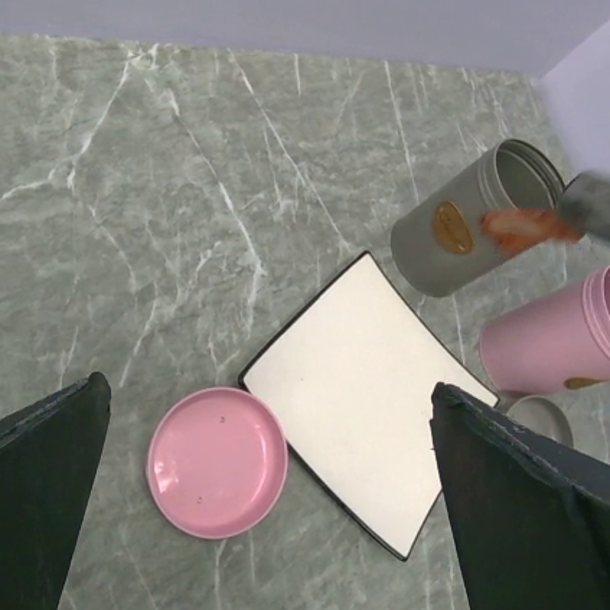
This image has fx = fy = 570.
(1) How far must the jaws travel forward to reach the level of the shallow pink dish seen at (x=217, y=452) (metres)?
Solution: 0.126 metres
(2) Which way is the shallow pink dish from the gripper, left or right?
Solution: left
